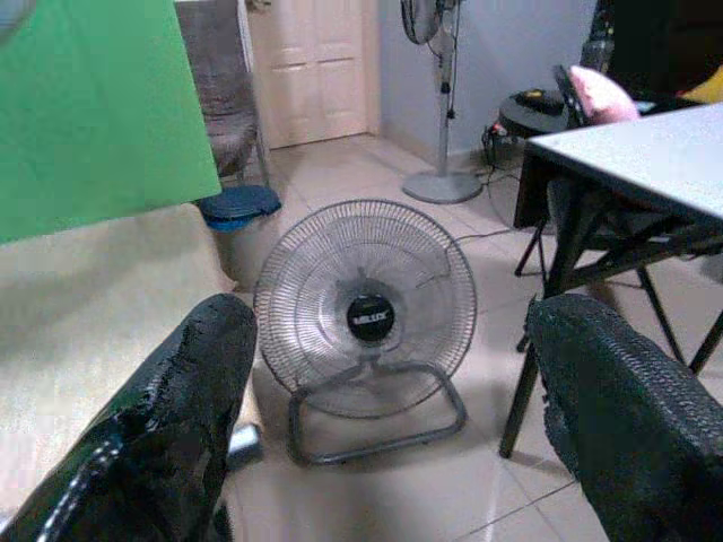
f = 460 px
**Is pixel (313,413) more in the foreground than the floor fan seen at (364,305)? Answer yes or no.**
no

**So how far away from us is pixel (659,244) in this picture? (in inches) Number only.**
31.0

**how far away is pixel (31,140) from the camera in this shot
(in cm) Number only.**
41.5

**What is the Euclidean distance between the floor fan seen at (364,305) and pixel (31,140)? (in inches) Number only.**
21.9

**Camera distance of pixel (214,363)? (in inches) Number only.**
3.0

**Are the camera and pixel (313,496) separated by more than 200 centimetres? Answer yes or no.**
no

